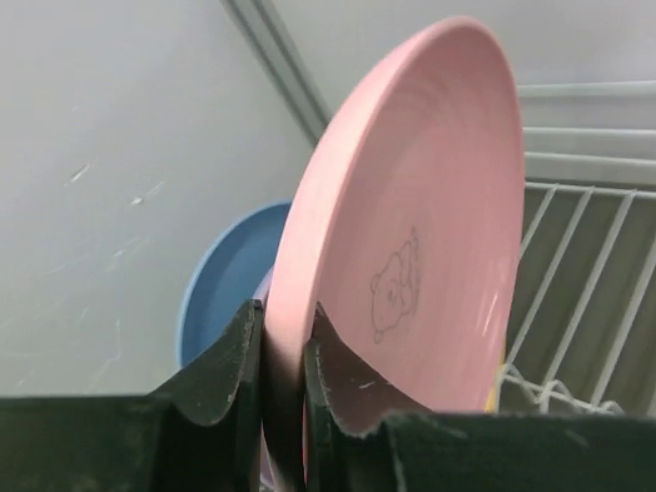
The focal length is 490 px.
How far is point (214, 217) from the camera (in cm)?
51.3
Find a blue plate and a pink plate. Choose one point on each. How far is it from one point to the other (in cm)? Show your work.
Blue plate: at (230, 271), depth ≈ 34.6 cm
Pink plate: at (403, 233), depth ≈ 19.4 cm
Offset in the image plane ≈ 8.7 cm
Depth offset = 34.6 - 19.4 = 15.2 cm
Distance = √(offset in the image plane² + depth offset²) = √(8.7² + 15.2²) = 17.5 cm
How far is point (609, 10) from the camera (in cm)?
33.0
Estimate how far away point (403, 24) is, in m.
0.43
